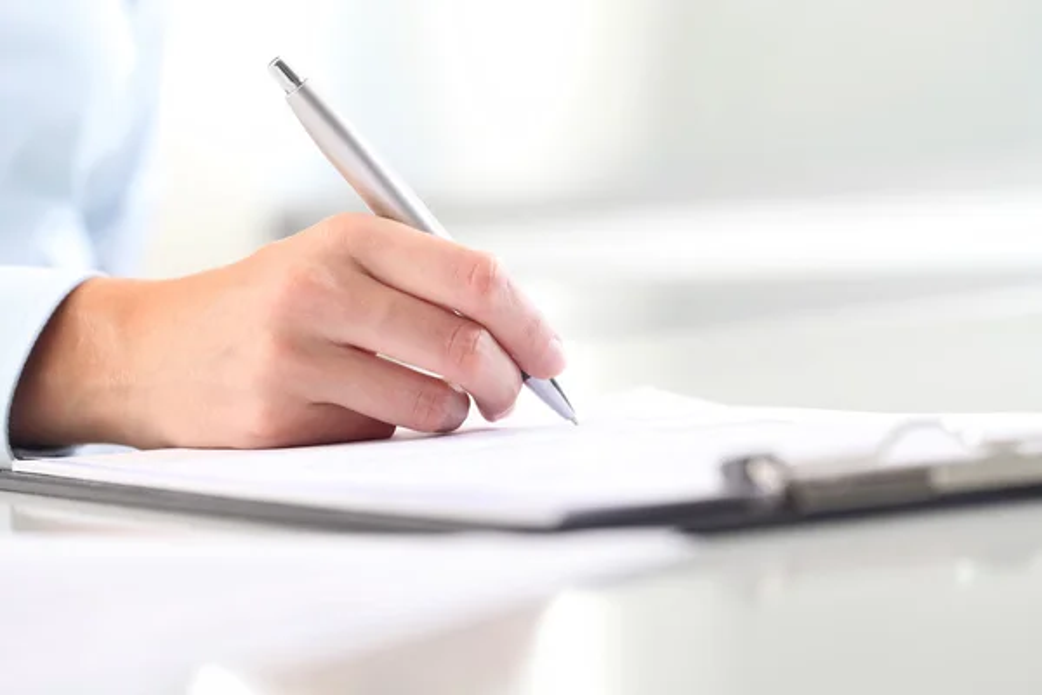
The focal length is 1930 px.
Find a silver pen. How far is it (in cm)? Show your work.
Pixel: (379, 186)
Edges: (271, 61), (573, 423)
Apparent size = sqrt((573 - 271)^2 + (423 - 61)^2) = 471 px
True size: about 13.3 cm
Distance = focal length * true size / apparent size = 1930 * 13.3 / 471 = 54.5 cm
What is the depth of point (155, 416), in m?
0.57
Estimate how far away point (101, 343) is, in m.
0.59
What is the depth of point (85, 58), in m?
0.73
